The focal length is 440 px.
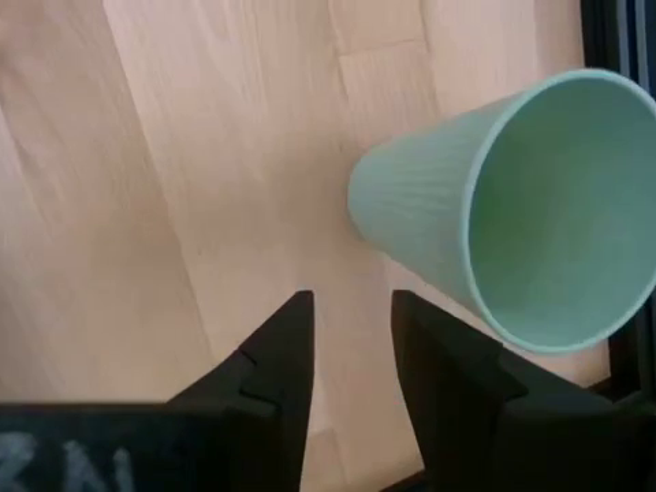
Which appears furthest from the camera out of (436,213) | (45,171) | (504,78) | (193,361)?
(504,78)

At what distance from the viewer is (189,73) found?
0.18m

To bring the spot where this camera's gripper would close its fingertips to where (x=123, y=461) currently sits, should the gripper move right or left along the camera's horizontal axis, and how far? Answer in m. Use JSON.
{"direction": "left", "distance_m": 0.021}

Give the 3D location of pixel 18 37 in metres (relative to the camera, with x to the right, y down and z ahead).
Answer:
(-0.118, -0.079, 0.161)

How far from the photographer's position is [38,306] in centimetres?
17.7

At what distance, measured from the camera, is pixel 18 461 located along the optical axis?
33 millimetres

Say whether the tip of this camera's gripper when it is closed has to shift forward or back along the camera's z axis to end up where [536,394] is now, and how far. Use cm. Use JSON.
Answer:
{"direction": "back", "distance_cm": 4.5}

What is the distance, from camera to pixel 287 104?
0.20 m

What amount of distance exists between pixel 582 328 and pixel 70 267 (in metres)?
0.19

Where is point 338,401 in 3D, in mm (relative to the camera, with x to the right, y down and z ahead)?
(5, 81, 231)

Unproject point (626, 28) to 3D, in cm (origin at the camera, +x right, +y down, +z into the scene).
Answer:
(15.8, -11.5, 24.1)

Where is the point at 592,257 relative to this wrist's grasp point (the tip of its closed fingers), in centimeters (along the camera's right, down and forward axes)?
(8.4, -1.4, 4.4)

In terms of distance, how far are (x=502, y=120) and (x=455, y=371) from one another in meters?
0.07

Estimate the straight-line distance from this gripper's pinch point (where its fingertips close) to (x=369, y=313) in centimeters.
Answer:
12.3

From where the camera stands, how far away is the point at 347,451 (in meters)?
0.24

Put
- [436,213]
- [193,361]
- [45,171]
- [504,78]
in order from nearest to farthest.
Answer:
[436,213]
[45,171]
[193,361]
[504,78]

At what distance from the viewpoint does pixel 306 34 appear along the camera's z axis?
0.20 meters

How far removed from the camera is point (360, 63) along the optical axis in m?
0.21

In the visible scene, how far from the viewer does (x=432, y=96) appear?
226 millimetres

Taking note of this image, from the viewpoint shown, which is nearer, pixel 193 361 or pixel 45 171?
pixel 45 171

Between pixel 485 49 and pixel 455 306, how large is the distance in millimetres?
135

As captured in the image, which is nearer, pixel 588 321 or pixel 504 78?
pixel 588 321

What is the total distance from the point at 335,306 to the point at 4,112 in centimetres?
16.3

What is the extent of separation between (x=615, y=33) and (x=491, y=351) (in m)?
0.24

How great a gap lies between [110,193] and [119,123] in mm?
29

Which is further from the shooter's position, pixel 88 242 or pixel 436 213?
pixel 88 242

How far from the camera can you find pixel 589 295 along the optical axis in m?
0.15
